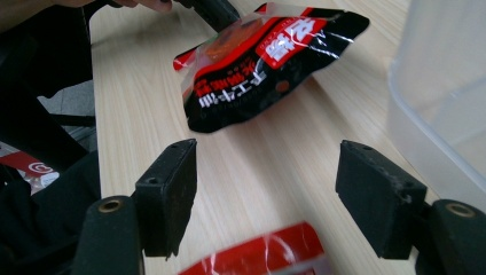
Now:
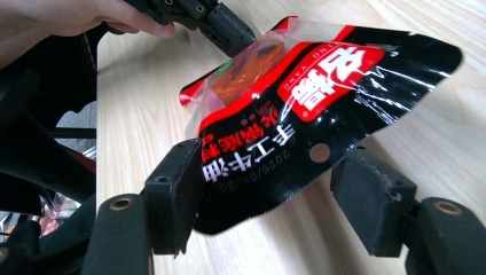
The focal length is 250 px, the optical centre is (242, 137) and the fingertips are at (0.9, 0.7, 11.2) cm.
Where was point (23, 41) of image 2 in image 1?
[28, 8]
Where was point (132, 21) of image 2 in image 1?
out of view
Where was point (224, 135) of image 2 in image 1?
[214, 80]
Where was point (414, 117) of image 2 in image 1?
[347, 70]
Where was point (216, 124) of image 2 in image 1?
[208, 74]
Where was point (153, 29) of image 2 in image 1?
[153, 3]
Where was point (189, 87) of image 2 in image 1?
[182, 56]
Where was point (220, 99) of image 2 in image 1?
[210, 59]
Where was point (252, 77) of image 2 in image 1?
[235, 42]
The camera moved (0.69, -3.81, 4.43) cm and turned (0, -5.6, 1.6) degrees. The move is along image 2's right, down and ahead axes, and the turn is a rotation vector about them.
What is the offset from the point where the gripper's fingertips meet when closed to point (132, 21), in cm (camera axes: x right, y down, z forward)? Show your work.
In image 1: out of view, so can't triangulate
Depth ≈ 19.2 cm
Right of the camera ≈ -8.6 cm
Down from the camera ≈ -9.0 cm
From the fingertips = (right, down, depth) - fingertips = (-8.6, -9.0, 19.2) - (0.9, 0.7, 11.2) = (-9.5, -9.7, 8.0) cm
Between the fingers? no
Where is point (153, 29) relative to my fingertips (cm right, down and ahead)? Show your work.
In image 1: (153, 3)
Lens distortion: small
Without the rotation = (153, 3) rotated by (0, 5.6, -1.6) degrees = (176, 9)
Parallax in x = 176 - 153 = 23 px
Pixels from centre = 176 - 242 = -66 px
Depth = (focal length * move right - pixels from centre * move ahead) / parallax = (250 * 0.69 - (-66) * 4.43) / 23 = (172.5 - (-292.38)) / 23 = 464.88 / 23 = 20.2 cm
Right of the camera = (x - centre x) * depth / focal length = (153 - 242) * 20.2 / 250 = -7.2 cm
Down from the camera = (y - centre y) * depth / focal length = (29 - 137) * 20.2 / 250 = -8.7 cm
From the fingertips = (right, down, depth) - fingertips = (-7.2, -8.7, 20.2) - (0.9, 0.7, 11.2) = (-8.1, -9.4, 9.0) cm
Between the fingers? no
